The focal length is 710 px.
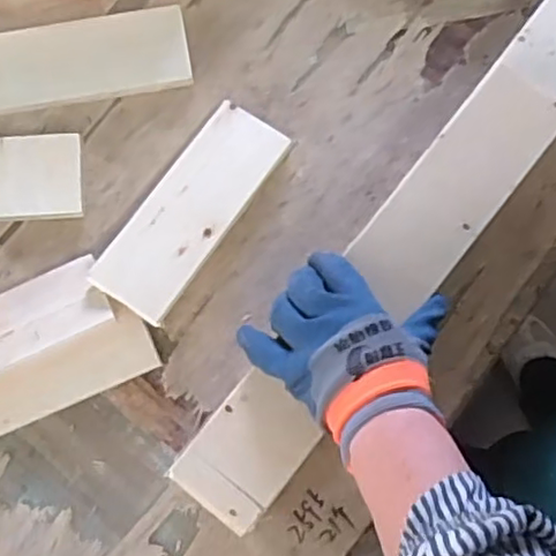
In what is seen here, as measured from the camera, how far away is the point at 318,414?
0.482 meters

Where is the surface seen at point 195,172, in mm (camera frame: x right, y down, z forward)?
(-69, -88, 602)

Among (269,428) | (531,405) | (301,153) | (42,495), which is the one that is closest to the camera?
(269,428)

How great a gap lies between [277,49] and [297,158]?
0.105 meters

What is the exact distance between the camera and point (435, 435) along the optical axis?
1.384 feet

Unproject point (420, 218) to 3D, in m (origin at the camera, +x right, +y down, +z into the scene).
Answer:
(0.108, -0.044, 0.545)

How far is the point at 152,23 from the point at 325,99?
167 millimetres

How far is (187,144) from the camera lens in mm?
623

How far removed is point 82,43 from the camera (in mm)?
631

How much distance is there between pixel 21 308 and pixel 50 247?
0.213 ft

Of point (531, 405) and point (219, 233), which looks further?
point (531, 405)

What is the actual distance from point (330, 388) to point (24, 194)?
316 millimetres

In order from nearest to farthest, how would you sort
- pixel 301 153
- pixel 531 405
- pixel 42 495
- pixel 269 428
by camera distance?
pixel 269 428 < pixel 42 495 < pixel 301 153 < pixel 531 405

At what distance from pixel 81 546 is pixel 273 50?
0.455m

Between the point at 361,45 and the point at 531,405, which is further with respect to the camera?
the point at 531,405

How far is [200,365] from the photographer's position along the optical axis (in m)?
0.591

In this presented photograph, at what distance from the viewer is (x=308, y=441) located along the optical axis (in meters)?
0.506

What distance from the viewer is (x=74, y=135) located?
24.35 inches

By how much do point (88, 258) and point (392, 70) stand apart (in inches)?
12.52

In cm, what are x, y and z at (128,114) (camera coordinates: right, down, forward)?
(-13.4, -14.6, 64.5)

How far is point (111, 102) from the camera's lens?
642 mm

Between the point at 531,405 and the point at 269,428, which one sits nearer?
the point at 269,428

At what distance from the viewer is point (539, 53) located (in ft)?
1.938
